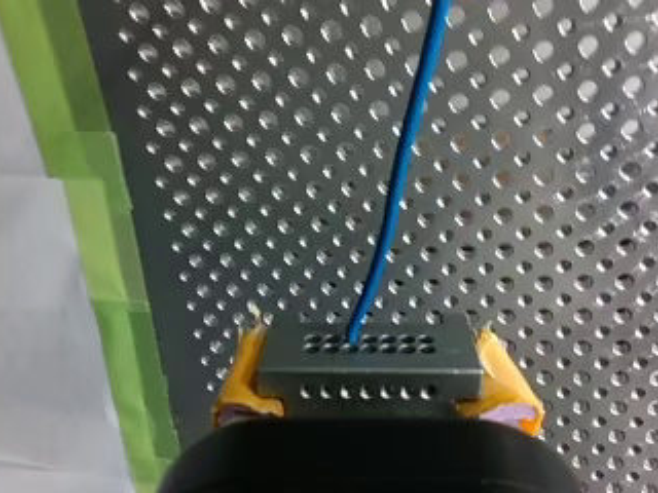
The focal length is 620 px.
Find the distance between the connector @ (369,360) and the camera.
11.2 centimetres
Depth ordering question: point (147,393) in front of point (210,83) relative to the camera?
No
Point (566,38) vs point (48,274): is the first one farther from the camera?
No
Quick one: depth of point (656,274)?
31.2 centimetres
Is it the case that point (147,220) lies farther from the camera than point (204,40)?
Yes
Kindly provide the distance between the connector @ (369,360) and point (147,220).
28.8 centimetres
